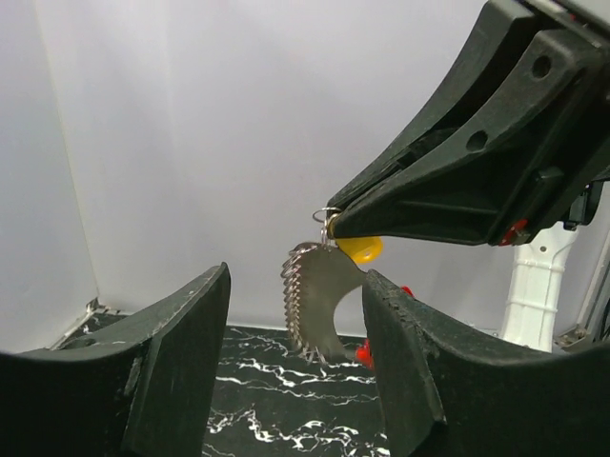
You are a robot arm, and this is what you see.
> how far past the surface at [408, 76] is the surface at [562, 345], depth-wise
approximately 12.2 cm
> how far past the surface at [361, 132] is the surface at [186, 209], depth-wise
approximately 11.3 cm
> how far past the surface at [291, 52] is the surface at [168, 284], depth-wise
approximately 22.8 cm
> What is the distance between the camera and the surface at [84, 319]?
approximately 79.7 cm
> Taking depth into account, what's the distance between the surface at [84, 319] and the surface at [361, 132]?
approximately 69.0 cm
